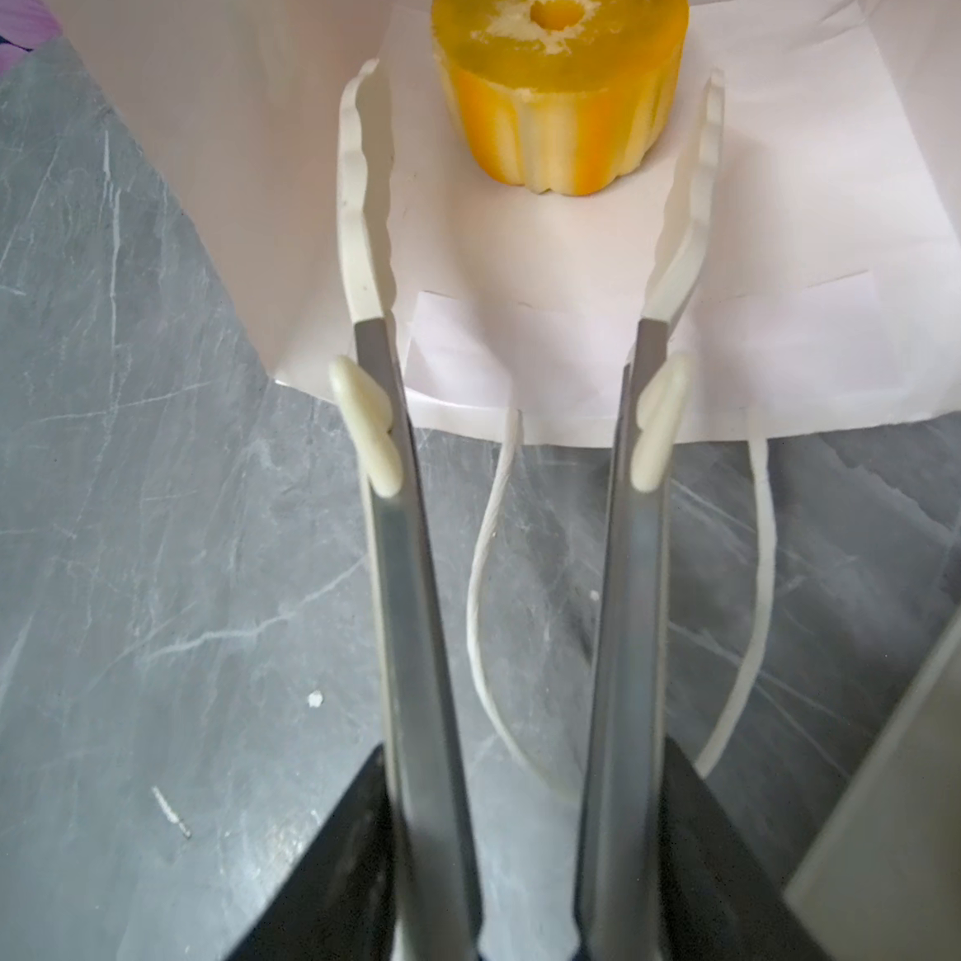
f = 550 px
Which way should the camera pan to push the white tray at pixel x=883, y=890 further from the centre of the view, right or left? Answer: left
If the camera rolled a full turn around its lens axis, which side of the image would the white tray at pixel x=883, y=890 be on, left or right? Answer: right
